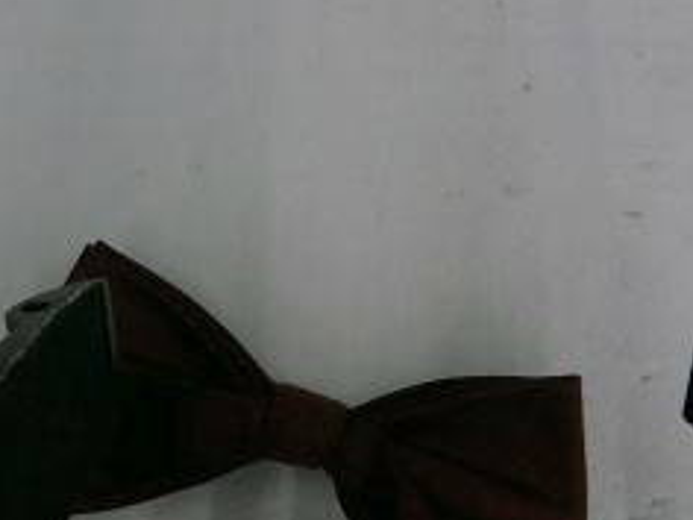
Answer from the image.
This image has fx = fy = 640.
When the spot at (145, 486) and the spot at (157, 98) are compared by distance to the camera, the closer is the spot at (145, 486).
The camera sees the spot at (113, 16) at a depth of one hundred seventy-two millimetres.
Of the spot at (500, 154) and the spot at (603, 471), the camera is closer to the spot at (603, 471).
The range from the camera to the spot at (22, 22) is one hundred sixty-nine millimetres.
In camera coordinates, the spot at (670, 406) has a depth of one hundred fifty millimetres.
